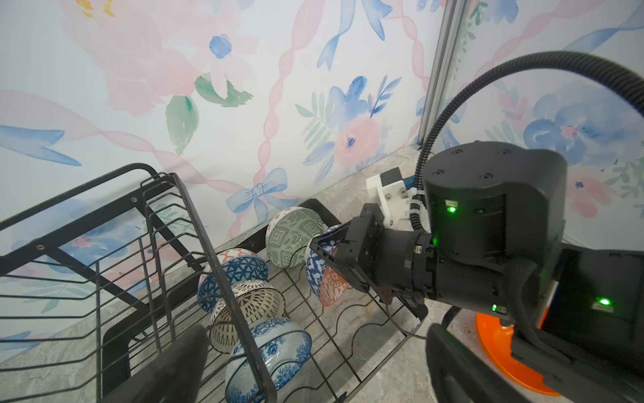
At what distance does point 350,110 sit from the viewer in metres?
0.510

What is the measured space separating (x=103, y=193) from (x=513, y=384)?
649 millimetres

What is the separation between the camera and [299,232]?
1.546 feet

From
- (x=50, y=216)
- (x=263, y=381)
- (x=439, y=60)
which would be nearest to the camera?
(x=263, y=381)

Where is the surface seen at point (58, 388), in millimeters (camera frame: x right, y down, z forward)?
(-427, 279, 371)

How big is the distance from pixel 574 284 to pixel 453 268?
0.064 meters

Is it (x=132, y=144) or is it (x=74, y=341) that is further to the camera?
(x=74, y=341)

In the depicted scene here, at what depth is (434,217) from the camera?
147 mm

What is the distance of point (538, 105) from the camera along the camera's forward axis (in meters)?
0.434

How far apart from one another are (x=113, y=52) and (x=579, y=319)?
0.494m

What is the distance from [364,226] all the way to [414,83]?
500 millimetres

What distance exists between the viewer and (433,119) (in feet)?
2.062

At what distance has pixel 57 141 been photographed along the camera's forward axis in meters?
0.301

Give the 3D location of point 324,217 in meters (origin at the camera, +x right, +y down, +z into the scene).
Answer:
(0.015, 0.020, 0.463)

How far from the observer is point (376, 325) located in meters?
0.357

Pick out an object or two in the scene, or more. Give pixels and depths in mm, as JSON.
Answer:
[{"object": "green-white bowl", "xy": [292, 237], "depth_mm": 468}]

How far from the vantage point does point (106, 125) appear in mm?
318

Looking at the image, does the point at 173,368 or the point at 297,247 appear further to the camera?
the point at 297,247
